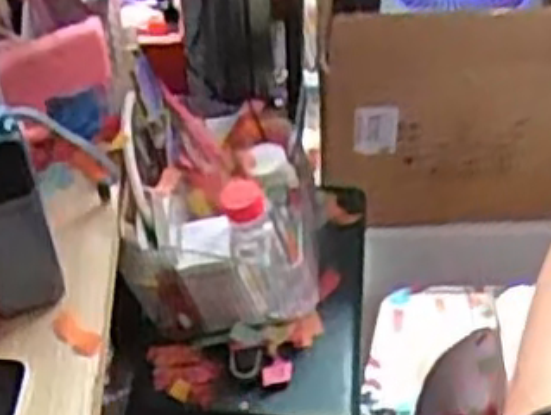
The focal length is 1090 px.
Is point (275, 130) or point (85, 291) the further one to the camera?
point (275, 130)

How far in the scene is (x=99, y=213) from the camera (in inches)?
32.41

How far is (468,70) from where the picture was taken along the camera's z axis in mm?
979

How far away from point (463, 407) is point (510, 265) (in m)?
0.258

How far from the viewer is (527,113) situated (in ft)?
3.397

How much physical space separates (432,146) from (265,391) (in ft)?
1.046

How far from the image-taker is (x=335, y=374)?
886mm

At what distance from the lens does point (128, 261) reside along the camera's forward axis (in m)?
0.854

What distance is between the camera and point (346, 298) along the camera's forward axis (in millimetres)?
945

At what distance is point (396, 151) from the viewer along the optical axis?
1.058 metres

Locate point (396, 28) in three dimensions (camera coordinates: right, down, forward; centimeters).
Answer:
(9.9, -14.7, 90.5)

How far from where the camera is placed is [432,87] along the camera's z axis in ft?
3.269

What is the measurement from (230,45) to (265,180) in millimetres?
235

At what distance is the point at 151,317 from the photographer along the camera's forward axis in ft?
2.976

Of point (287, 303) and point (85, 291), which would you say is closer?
point (85, 291)

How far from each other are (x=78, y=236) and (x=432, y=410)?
39.2 centimetres

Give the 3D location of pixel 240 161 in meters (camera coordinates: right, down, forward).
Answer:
(-0.029, -0.038, 0.916)

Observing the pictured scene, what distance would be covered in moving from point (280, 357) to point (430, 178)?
28.9cm

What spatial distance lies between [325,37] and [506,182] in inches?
10.05

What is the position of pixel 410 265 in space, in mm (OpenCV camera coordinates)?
(144, 62, 1171)
